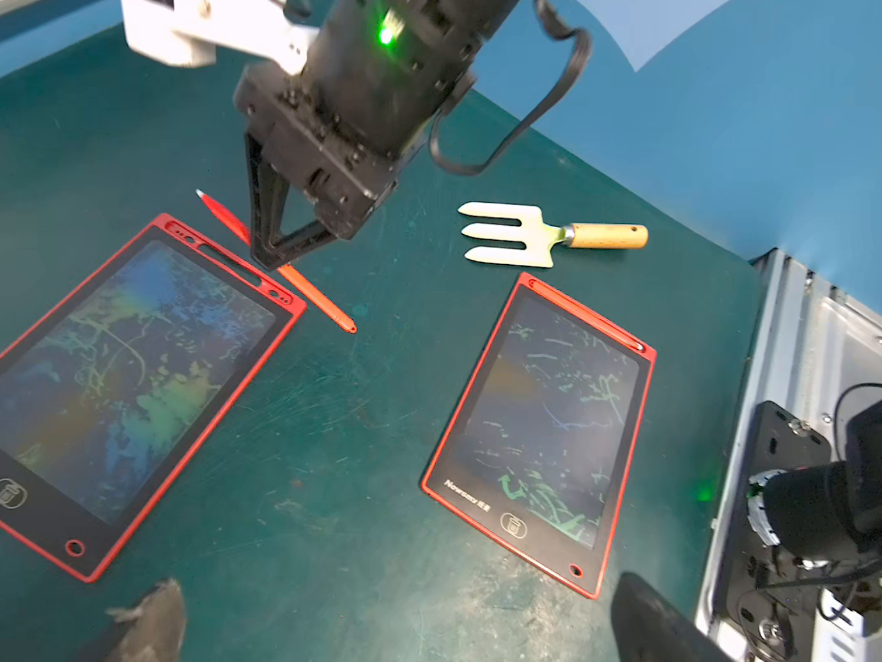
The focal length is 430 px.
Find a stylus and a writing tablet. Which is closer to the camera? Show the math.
Stylus: pixel (317, 297), depth ≈ 35.1 cm
Writing tablet: pixel (104, 389), depth ≈ 29.0 cm
Comparison: 29.0 < 35.1
Closer to the camera: writing tablet
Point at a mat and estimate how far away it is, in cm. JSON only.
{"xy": [322, 453], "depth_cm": 30.3}
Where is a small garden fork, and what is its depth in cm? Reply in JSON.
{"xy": [522, 235], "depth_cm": 42.2}
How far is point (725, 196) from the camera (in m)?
0.487
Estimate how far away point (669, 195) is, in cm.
51.3
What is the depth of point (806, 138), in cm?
42.3
